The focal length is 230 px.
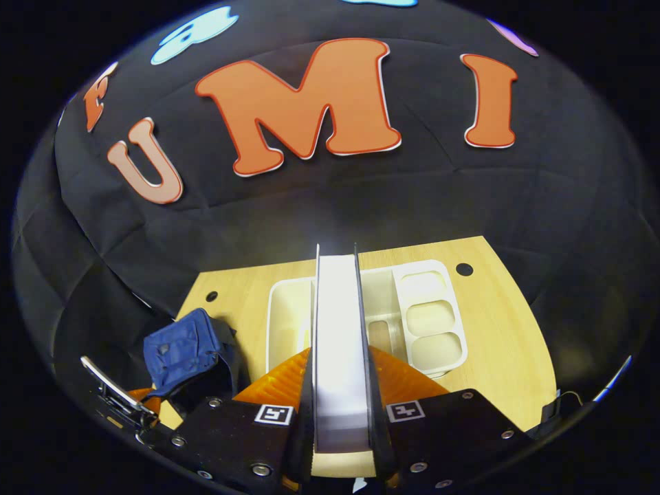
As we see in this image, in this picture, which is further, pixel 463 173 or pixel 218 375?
pixel 463 173

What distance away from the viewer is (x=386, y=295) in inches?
18.84

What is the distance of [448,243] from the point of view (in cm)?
69.8

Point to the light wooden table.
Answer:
(503,350)

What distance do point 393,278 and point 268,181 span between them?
0.37 meters

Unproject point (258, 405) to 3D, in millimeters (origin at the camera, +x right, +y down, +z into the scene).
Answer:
(-29, 71, 64)

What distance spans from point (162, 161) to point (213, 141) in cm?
17.1

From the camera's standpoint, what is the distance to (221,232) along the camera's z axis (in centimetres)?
62.7

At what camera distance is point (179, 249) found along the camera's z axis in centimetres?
68.9

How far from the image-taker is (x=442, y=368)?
27.1 centimetres

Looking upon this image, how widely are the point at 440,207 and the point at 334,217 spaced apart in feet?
0.97

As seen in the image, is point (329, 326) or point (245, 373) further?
point (245, 373)

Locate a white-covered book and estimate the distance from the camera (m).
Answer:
[339,344], 0.133 m

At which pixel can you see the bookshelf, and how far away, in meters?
[424,323], 0.349 meters

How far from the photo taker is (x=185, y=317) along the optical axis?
1.614ft

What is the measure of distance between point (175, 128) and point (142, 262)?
66.6 cm

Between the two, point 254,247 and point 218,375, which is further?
point 254,247

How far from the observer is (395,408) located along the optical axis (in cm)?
6.0

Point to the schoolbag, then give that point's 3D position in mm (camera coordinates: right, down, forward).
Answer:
(180, 350), at (-381, 293, 409)

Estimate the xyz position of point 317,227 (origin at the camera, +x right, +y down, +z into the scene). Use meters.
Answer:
(-0.034, -0.062, 0.617)

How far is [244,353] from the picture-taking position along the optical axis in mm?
523
